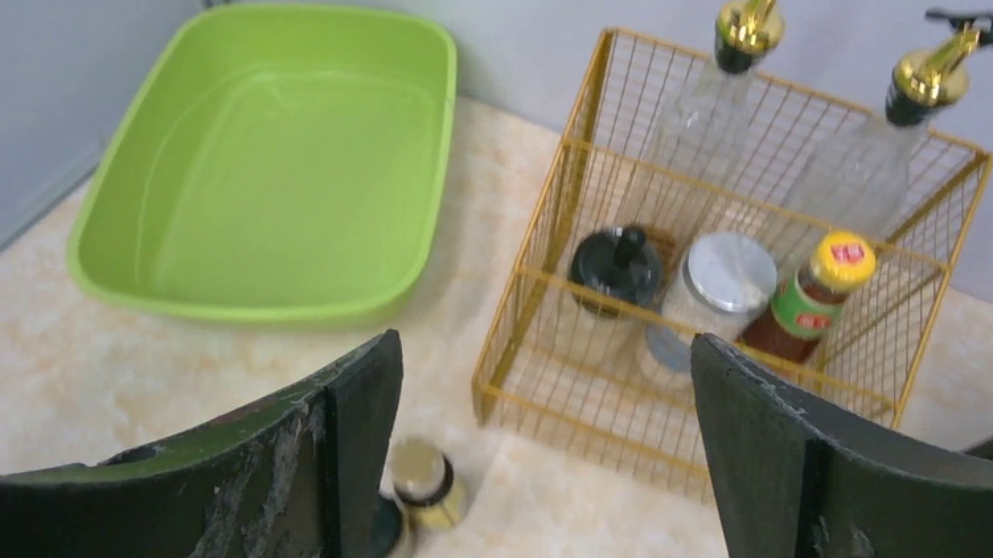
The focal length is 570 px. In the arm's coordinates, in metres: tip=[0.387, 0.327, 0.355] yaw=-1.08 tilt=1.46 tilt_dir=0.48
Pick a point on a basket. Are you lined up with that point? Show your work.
Basket: pixel (578, 402)
Where the gripper would land if it went straight down: (510, 543)
Offset right in the image ≈ 0.052 m
Offset up in the image ≈ 0.110 m
Image right, in the arm's axes = (cos(yaw), sin(yaw)) = (cos(-1.08), sin(-1.08)) = (0.471, -0.882)
Image up, in the arm's axes = (-sin(yaw), cos(yaw)) = (0.882, 0.471)
Move = offset right × image right + offset up × image up = 0.052 × (0.471, -0.882) + 0.110 × (0.882, 0.471) = (0.122, 0.006) m
Target = tip + move = (0.387, 0.327) + (0.122, 0.006) = (0.509, 0.333) m
Distance to move = √(0.122² + 0.006²) = 0.122 m
Lined up (within 0.02 m)? 0.122 ≥ 0.02, so no
